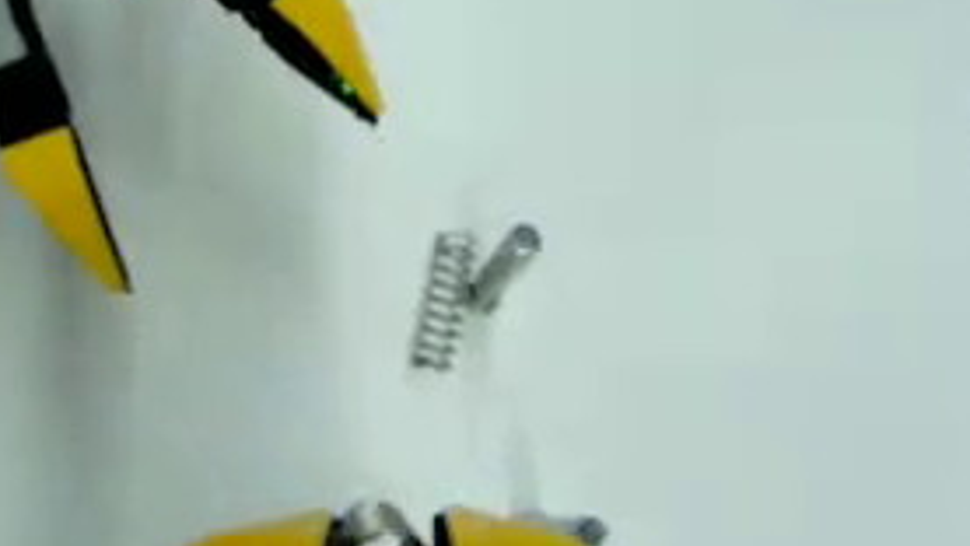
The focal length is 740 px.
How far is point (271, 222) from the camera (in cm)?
28.1
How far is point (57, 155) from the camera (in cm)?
17.8
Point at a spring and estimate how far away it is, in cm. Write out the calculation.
Position in the image: (442, 302)
Edges: (431, 369), (459, 231)
Size in pixels = sqrt((459 - 431)**2 + (369 - 231)**2) = 141 px
Actual size ~ 5.4 cm
Distance from the camera = focal length * actual size / size in pixels = 740 * 5.4 / 141 = 28.3 cm
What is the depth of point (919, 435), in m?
0.27
